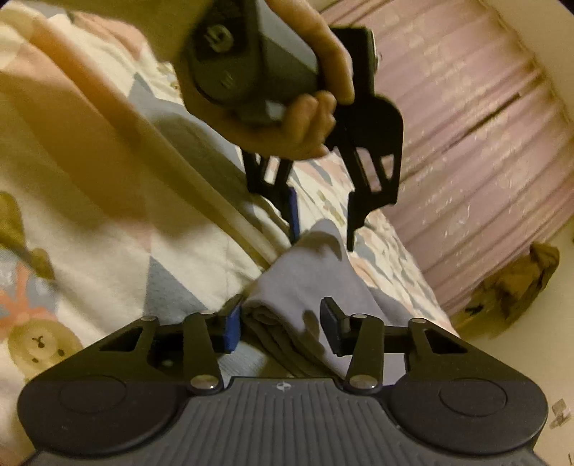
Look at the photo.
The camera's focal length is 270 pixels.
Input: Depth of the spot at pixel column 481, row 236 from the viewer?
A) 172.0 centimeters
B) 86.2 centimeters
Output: A
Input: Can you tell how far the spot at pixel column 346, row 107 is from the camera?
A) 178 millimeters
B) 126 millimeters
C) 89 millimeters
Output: A
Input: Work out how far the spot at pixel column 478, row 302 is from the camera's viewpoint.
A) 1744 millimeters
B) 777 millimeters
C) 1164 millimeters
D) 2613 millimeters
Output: A
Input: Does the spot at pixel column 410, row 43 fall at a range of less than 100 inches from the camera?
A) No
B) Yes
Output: B
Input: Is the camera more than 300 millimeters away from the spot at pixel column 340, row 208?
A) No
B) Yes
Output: B
